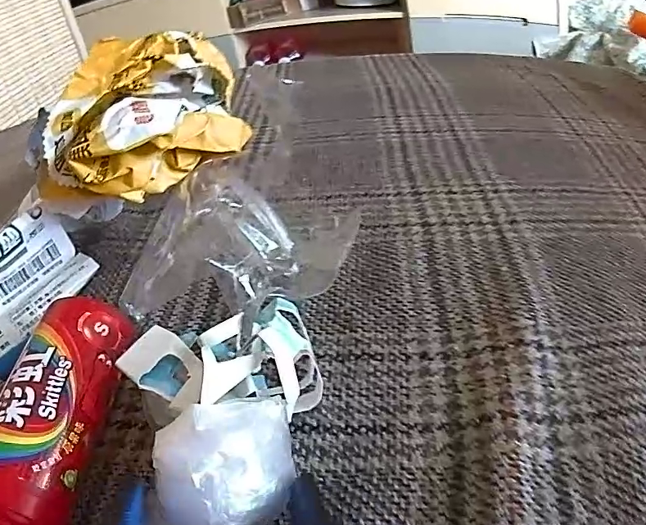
- the crumpled yellow wrapper at [142, 124] z-depth: 17.1 cm.
- lens-to-crumpled white plastic wad at [215, 485] distance: 10.0 cm.
- range to point [75, 323]: 14.9 cm.
- sensor-to-point [191, 196] distance: 19.2 cm.
- line length the crumpled white plastic wad at [215, 485] to the crumpled yellow wrapper at [142, 124]: 12.9 cm.
- greater camera distance (point [285, 476], point [178, 79]): Point [178, 79].
